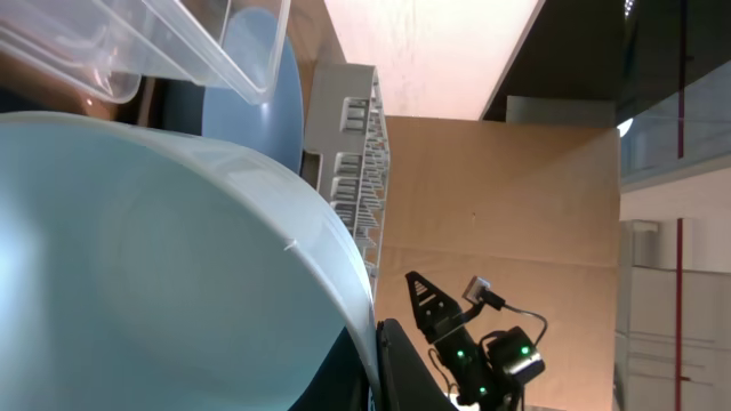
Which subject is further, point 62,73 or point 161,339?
point 62,73

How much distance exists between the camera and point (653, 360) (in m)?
2.49

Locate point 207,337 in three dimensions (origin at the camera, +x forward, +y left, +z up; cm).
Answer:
(13.4, 5.8, -4.8)

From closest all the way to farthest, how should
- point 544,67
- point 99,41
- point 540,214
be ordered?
point 99,41, point 544,67, point 540,214

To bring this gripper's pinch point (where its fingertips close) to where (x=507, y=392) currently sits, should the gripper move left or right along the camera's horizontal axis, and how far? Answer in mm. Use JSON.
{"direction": "right", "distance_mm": 201}

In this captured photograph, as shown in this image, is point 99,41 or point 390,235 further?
point 390,235

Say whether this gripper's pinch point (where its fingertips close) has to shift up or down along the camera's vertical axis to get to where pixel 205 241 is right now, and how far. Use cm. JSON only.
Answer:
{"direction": "up", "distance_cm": 2.2}

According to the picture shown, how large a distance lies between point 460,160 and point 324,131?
64.5 cm

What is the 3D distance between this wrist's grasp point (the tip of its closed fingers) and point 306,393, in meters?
0.04

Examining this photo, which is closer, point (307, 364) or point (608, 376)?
point (307, 364)

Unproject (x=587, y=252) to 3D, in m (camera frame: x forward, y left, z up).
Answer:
(1.082, -0.644, -0.137)

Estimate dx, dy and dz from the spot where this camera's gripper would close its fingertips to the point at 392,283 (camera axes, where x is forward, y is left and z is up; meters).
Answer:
(1.015, -0.073, -0.198)

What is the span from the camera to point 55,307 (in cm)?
11.5

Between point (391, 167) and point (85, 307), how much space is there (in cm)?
105.1

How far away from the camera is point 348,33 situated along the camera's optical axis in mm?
736

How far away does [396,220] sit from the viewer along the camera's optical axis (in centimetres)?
112.9

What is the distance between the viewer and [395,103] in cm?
109.9

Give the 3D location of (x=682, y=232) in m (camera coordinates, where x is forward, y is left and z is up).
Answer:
(2.465, -2.109, -0.175)

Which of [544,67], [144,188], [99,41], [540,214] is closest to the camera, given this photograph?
[144,188]

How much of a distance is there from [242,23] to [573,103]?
3.958ft

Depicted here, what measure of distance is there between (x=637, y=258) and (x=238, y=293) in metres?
3.08

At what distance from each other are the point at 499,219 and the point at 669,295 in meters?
2.25

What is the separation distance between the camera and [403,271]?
3.656 feet

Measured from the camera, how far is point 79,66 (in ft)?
0.64

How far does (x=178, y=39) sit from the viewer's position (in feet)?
0.48

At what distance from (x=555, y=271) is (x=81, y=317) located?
45.98 inches

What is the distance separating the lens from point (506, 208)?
1112 mm
